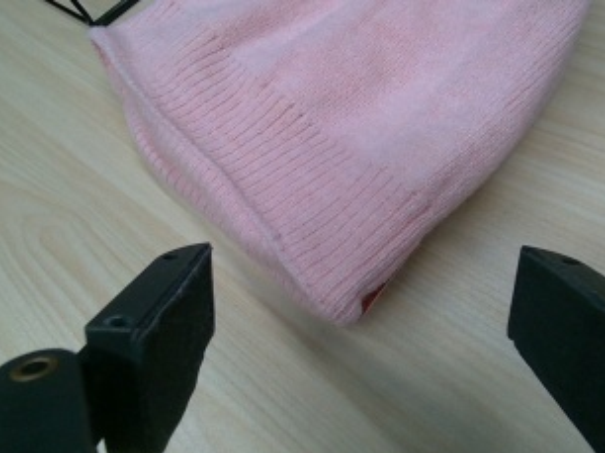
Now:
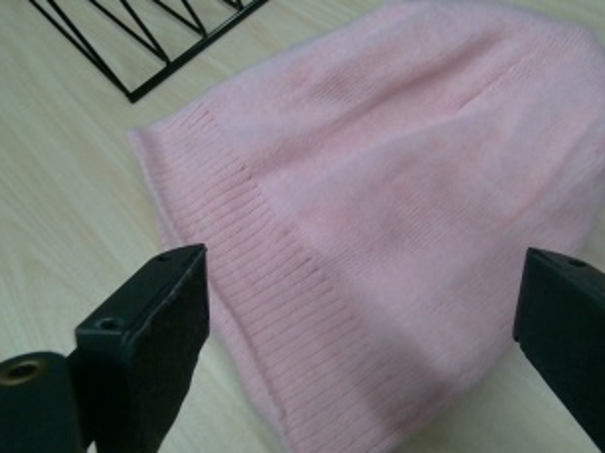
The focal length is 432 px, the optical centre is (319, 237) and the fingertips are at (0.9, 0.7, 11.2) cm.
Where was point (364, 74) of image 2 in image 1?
out of view
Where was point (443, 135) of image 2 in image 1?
out of view
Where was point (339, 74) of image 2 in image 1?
out of view
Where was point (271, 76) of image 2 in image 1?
out of view
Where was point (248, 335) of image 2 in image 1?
[233, 180]
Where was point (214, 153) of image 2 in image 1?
[183, 29]
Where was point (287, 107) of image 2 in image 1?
out of view
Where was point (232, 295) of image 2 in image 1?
[212, 151]
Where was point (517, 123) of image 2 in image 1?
out of view
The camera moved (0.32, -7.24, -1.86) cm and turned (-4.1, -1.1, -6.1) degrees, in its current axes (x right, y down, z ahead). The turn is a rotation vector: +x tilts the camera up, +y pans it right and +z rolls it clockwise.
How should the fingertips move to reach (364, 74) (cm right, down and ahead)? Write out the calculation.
Match in image 1: out of view, so can't triangulate
Depth by eye ≈ 20.0 cm
Right of the camera = (x - centre x) * depth / focal length = (364 - 319) * 20.0 / 432 = 2.1 cm
Down from the camera = (y - centre y) * depth / focal length = (74 - 237) * 20.0 / 432 = -7.5 cm
Offset = (right, down, depth) - fingertips = (2.1, -7.5, 20.0) - (0.9, 0.7, 11.2) = (1.2, -8.2, 8.8) cm
Between the fingers? no
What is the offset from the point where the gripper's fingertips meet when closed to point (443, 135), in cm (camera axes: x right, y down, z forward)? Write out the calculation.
Match in image 1: out of view, so can't triangulate
Depth by eye ≈ 18.8 cm
Right of the camera = (x - centre x) * depth / focal length = (443 - 319) * 18.8 / 432 = 5.4 cm
Down from the camera = (y - centre y) * depth / focal length = (135 - 237) * 18.8 / 432 = -4.4 cm
Offset = (right, down, depth) - fingertips = (5.4, -4.4, 18.8) - (0.9, 0.7, 11.2) = (4.5, -5.1, 7.6) cm
Between the fingers? no
